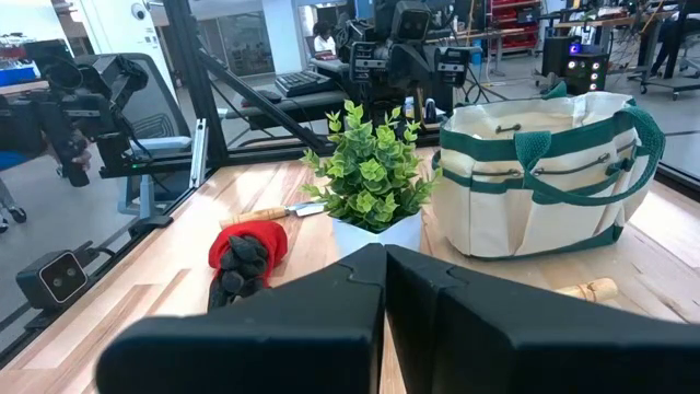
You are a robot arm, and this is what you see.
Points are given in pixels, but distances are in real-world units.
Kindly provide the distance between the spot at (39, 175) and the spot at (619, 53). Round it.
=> about 22 ft
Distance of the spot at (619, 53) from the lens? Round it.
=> about 14 ft
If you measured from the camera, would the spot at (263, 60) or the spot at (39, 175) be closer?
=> the spot at (39, 175)
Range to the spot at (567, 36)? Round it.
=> about 14 ft
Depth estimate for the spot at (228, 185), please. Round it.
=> about 2 ft
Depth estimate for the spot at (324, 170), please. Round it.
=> about 1 ft
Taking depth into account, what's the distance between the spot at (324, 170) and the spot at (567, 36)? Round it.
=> about 17 ft
